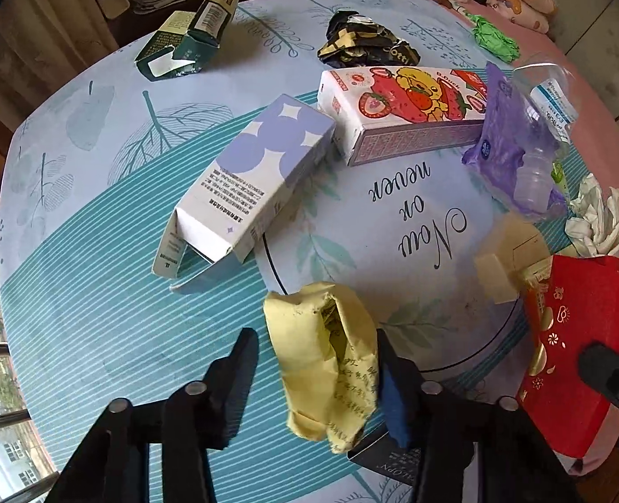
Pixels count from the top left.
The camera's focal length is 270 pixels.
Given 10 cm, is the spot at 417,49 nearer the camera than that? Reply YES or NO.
NO

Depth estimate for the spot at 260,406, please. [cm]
12.5 cm

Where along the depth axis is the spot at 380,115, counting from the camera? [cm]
12.9 cm

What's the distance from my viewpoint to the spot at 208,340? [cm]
13.1 cm

